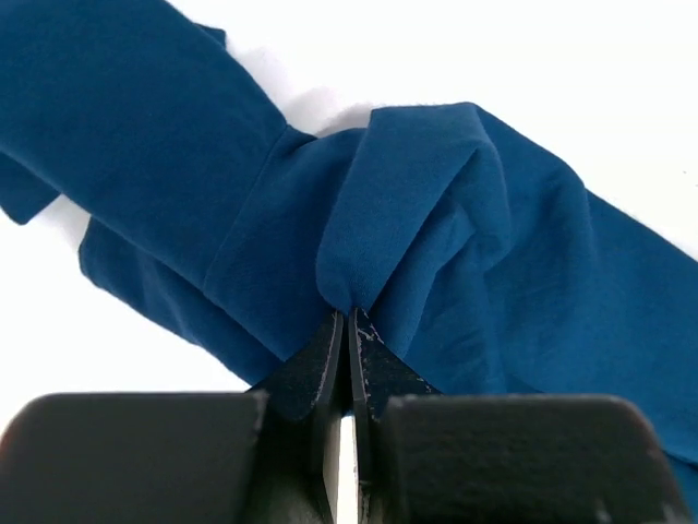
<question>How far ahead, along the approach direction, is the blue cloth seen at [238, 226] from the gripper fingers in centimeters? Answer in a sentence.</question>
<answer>To be level with the blue cloth seen at [238, 226], the gripper must still advance 5.5 centimetres.</answer>
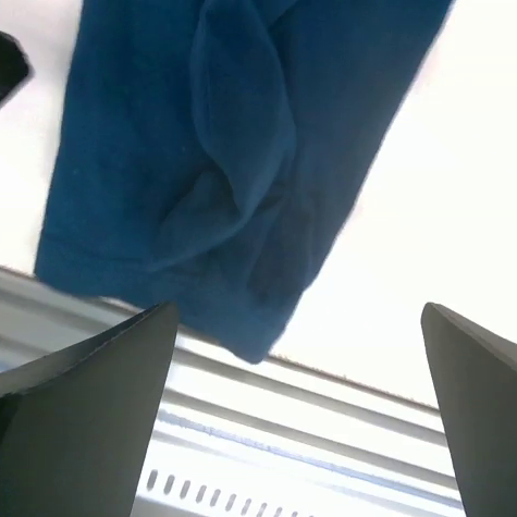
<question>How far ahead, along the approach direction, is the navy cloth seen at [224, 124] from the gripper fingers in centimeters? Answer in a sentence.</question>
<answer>To be level with the navy cloth, the gripper must still advance 9.7 centimetres.</answer>
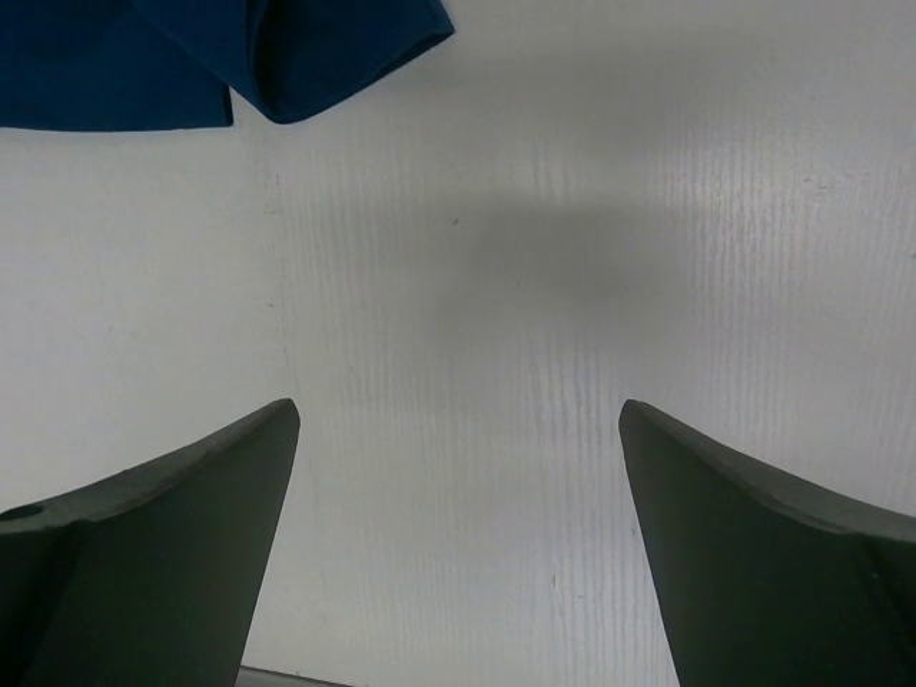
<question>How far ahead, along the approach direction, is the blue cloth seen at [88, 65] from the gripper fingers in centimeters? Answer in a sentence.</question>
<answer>To be level with the blue cloth, the gripper must still advance 17.9 centimetres.</answer>
